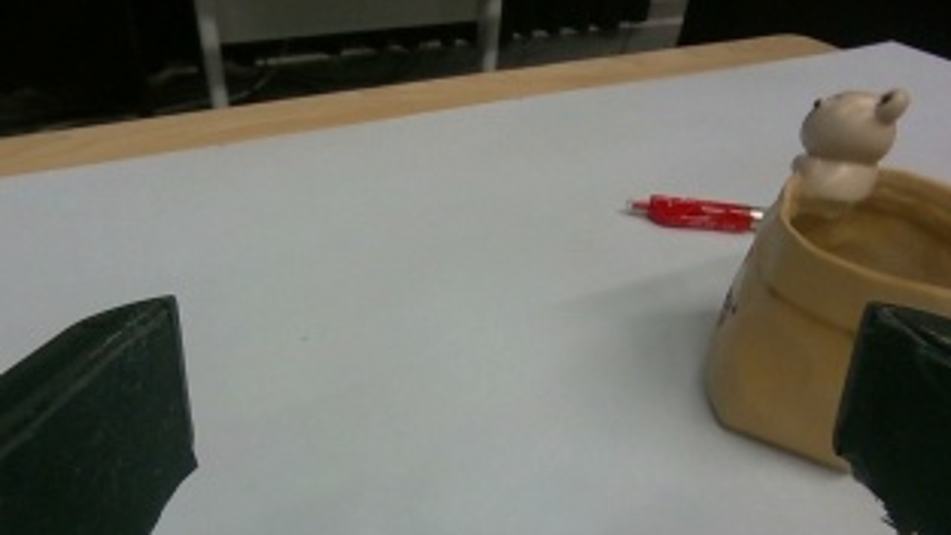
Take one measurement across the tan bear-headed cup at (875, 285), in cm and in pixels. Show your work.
Physical size ≈ 10.2 cm
Opposite edges: (792, 452), (928, 180)
Size in pixels = √((928 - 792)² + (452 - 180)²) = 304 px
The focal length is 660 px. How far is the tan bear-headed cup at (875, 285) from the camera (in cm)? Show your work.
Depth = focal length × physical size / size in pixels = 660 × 10.2 / 304 = 22.1 cm
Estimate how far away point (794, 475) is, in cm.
21.8
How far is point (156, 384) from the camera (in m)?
0.079
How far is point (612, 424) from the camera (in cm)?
23.2
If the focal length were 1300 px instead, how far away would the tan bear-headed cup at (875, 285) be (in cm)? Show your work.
Depth = focal length × physical size / size in pixels = 1300 × 10.2 / 304 = 43.6 cm
